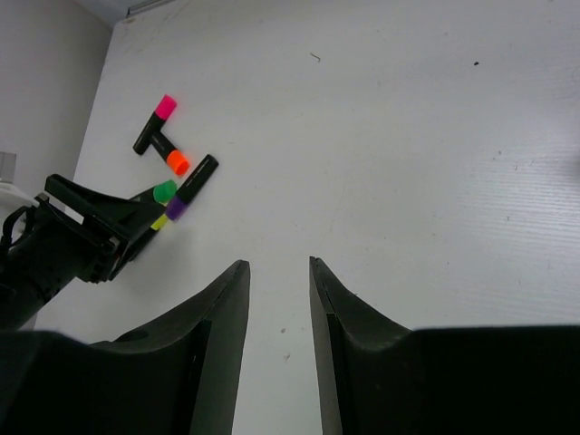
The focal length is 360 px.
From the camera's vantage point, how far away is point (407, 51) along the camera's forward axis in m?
0.373

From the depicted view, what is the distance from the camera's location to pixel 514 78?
31.4 centimetres

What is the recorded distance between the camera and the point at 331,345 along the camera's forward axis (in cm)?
7.1

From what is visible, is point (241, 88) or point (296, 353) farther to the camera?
point (241, 88)

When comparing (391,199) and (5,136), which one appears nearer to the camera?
(391,199)

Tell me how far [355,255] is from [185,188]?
0.256 m

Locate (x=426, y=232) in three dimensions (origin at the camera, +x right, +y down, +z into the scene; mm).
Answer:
(123, 11, 328)

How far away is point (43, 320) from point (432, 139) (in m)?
0.704

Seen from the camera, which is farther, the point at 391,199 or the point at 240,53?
the point at 240,53

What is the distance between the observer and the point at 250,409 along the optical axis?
0.387 metres

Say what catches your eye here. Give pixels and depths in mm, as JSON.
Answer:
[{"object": "markers", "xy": [165, 192], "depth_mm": 506}]

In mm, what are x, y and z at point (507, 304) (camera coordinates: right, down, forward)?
(173, 67, 284)

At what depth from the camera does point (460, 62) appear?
1.119 feet

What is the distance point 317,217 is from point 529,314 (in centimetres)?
20.9

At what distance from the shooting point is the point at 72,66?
2.350ft

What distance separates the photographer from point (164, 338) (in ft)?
0.230

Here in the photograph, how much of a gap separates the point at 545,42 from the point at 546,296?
0.217 m

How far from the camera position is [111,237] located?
0.354 m
